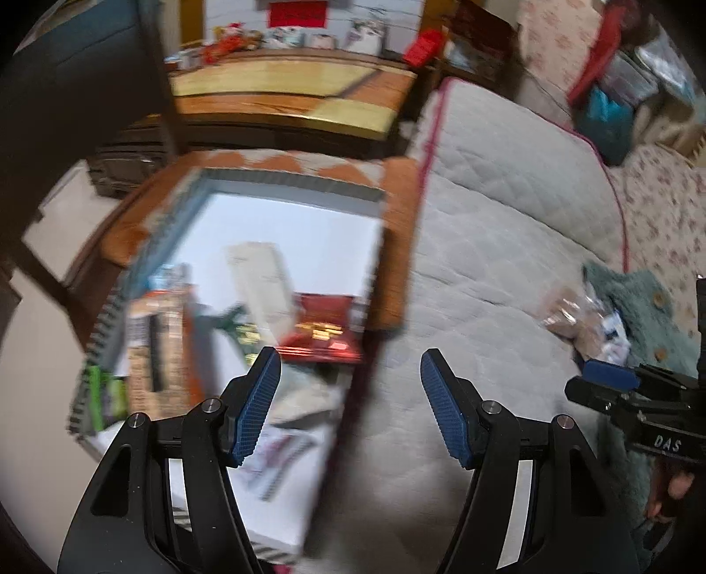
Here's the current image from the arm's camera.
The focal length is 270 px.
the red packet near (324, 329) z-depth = 17 cm
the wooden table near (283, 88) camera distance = 58 cm
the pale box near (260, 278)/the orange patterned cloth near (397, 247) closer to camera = the pale box
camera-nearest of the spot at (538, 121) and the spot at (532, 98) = the spot at (538, 121)
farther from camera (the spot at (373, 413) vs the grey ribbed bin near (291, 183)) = the grey ribbed bin near (291, 183)
